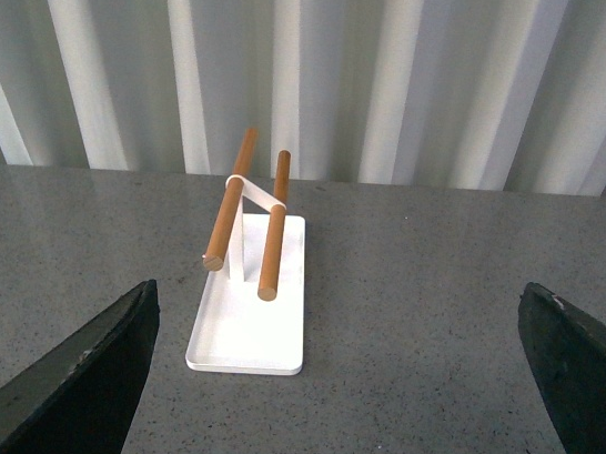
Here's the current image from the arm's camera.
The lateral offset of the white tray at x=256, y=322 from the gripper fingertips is 0.046 m left.
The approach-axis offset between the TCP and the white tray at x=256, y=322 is 0.254 m.
